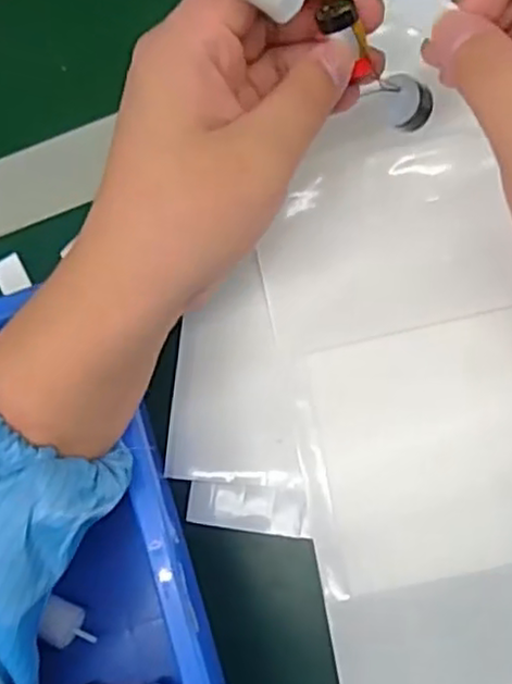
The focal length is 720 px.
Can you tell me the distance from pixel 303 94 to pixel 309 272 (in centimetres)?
10.2

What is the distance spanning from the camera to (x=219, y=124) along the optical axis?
257 mm

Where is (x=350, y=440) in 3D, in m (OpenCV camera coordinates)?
(0.046, 0.048, 0.341)

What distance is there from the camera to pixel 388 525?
331 millimetres

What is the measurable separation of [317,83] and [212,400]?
0.519 feet

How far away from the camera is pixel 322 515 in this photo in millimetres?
338

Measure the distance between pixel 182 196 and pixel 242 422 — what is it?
0.14m

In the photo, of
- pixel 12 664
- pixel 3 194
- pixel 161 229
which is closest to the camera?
pixel 161 229

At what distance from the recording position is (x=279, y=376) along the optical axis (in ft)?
1.16

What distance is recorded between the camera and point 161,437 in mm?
354

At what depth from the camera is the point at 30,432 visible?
10.28 inches

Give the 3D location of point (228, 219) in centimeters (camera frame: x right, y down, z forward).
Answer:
(-0.9, -4.4, 26.2)

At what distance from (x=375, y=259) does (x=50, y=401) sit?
0.552 ft

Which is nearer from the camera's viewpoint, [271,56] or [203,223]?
[203,223]

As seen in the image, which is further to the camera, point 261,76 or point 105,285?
point 261,76

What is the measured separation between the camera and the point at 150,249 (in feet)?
0.83

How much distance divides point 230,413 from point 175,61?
0.17m

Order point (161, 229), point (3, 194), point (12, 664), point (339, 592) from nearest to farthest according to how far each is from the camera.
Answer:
point (161, 229), point (12, 664), point (339, 592), point (3, 194)

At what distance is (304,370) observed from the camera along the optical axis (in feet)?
1.15

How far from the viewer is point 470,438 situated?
328 millimetres

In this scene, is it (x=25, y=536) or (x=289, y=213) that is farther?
(x=289, y=213)

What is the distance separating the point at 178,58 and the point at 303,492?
198mm

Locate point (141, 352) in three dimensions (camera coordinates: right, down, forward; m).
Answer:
(-0.042, 0.004, 0.275)
